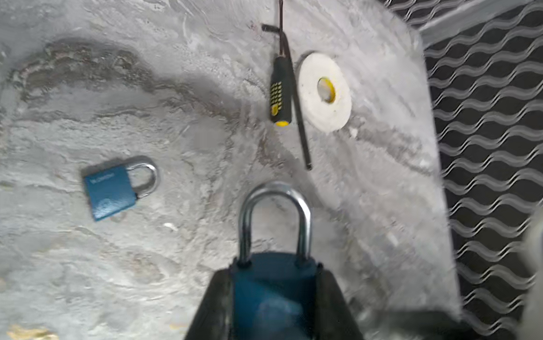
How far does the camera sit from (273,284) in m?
0.090

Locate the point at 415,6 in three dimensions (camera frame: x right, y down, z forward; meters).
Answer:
(0.352, -0.372, 0.706)

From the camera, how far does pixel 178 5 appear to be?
35.4 centimetres

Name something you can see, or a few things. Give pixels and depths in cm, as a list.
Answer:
- screwdriver (280, 91): 40.6 cm
- blue padlock (273, 310): 8.6 cm
- tape roll (323, 91): 48.7 cm

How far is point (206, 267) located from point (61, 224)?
0.138m

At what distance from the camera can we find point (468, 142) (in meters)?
0.701

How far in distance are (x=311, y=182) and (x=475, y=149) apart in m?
0.463

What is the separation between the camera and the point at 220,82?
378mm

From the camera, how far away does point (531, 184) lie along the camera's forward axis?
1.965 ft

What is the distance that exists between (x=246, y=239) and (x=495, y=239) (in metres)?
0.715

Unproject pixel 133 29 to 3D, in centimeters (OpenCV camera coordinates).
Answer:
(-14.8, -14.1, 31.9)

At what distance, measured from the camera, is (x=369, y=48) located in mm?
598

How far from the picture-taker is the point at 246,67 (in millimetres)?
404

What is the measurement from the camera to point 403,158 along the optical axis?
609 mm

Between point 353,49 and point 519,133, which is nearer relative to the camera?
point 353,49

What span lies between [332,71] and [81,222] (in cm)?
39.0

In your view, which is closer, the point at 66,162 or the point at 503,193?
the point at 66,162
